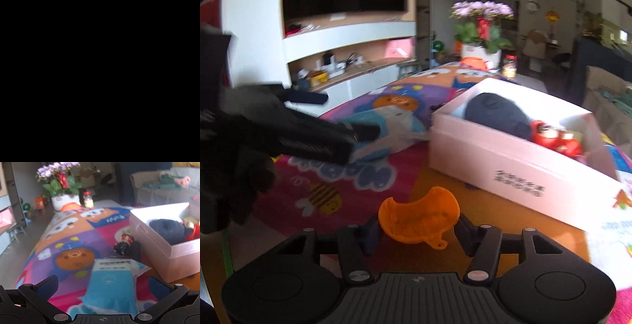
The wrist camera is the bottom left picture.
lens-to-red toy at (197, 228) distance	26.0 cm.
the sofa at (193, 175) camera depth	136.2 cm.
the open pink-white box at (195, 249) z-depth	17.8 cm.
lens-to-colourful mat at (68, 238) distance	37.8 cm.
farther object (the dark blue hat at (168, 228) | the flower pot at (62, 200))	The flower pot.
d(the flower pot at (62, 200), the dark blue hat at (168, 228))	107.1 cm.
the jar at (88, 199) observed depth	127.3 cm.
